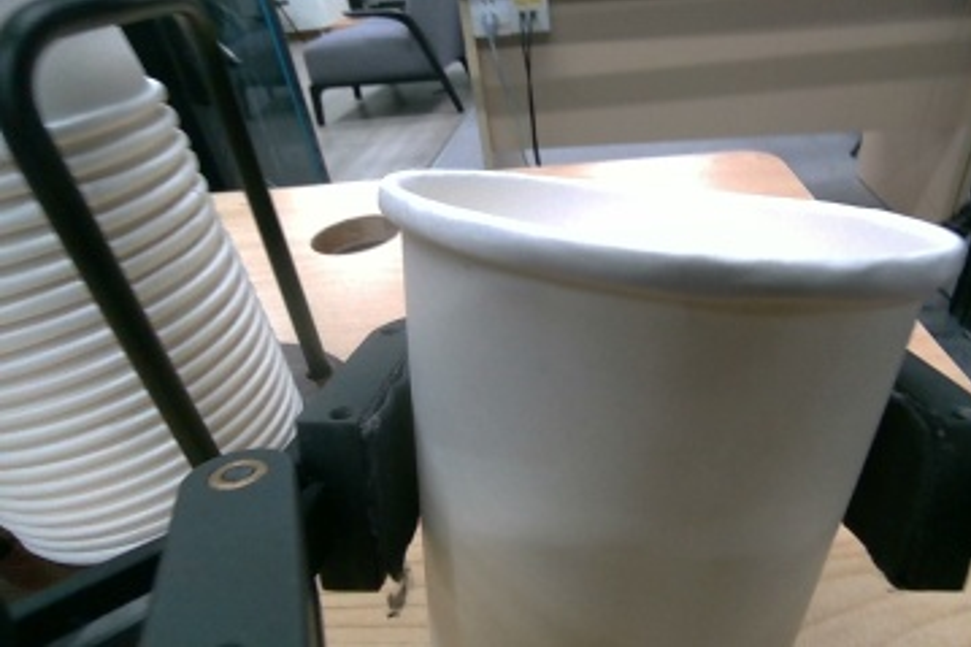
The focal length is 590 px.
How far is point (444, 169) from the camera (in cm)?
241.9
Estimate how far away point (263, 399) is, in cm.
16.1
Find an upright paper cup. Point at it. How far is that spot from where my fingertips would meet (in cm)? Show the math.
Where the fingertips would meet: at (618, 356), depth ~ 11.2 cm
Upright paper cup: at (650, 434), depth ~ 5.4 cm
Forward = object depth - fingertip depth = 5.4 - 11.2 = -5.8 cm
Right of the fingertips ~ -0.2 cm
Down from the fingertips ~ 0.4 cm
Distance = sqrt(forward**2 + right**2 + down**2) = sqrt((-5.8)**2 + (-0.2)**2 + 0.4**2) = 5.8 cm
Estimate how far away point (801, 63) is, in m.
1.328
